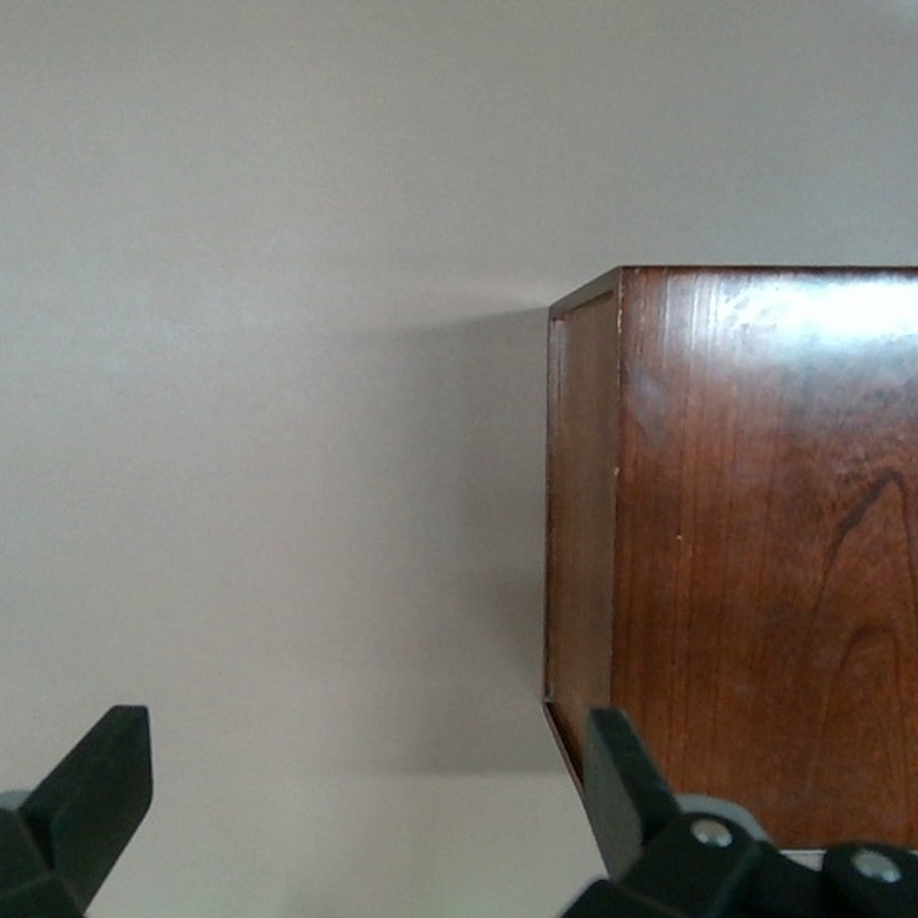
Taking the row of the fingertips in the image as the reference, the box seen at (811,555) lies above it.
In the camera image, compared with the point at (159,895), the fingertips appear higher.
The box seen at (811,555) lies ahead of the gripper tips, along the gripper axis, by 26 cm.
